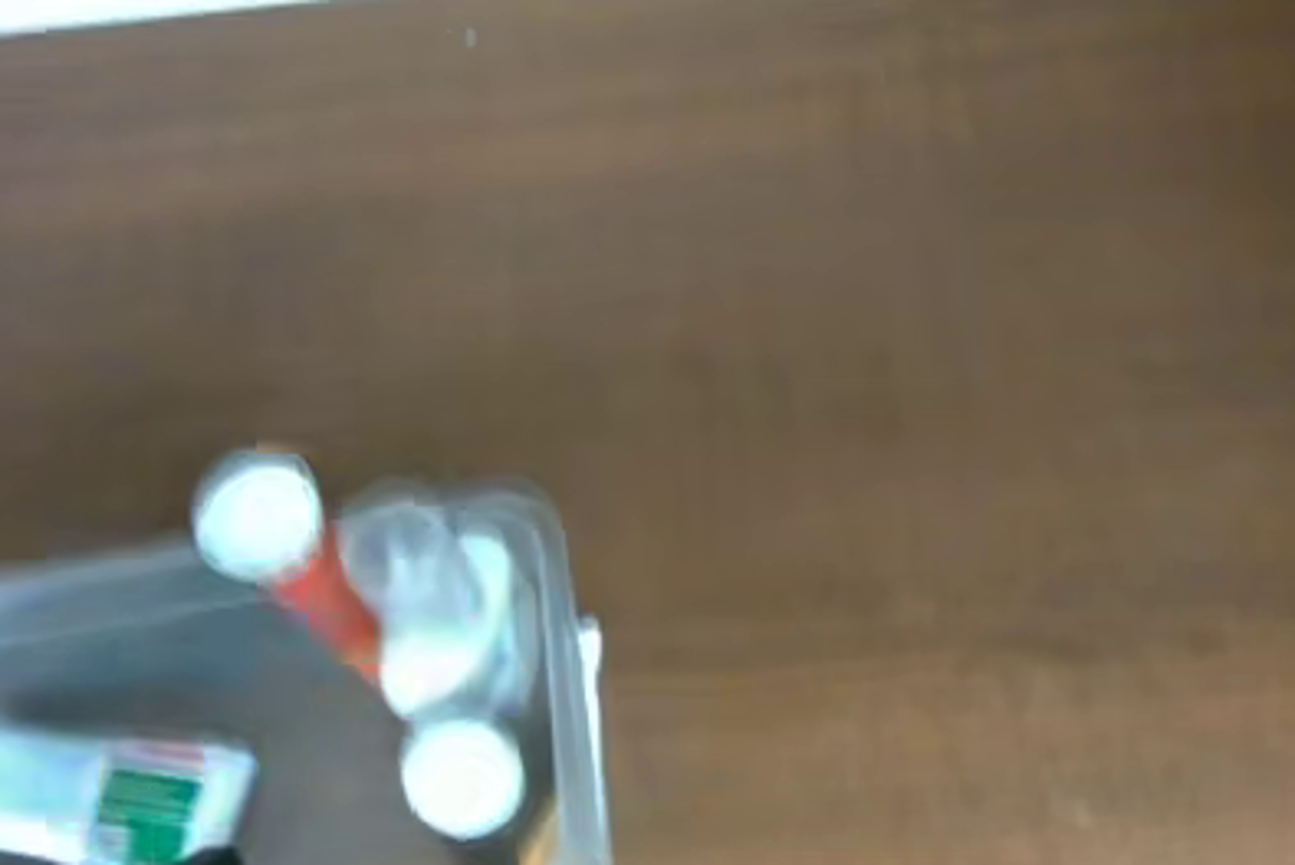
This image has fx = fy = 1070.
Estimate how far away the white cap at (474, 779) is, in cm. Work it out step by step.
Real size ≈ 3.2 cm
Edge pixels: (402, 779), (524, 779)
Size in pixels = 524 - 402 = 122 px
Distance from the camera = focal length · real size / size in pixels = 1070 · 3.2 / 122 = 28.1 cm
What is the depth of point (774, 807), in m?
0.40
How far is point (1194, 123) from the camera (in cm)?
52.4
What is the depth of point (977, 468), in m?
0.45
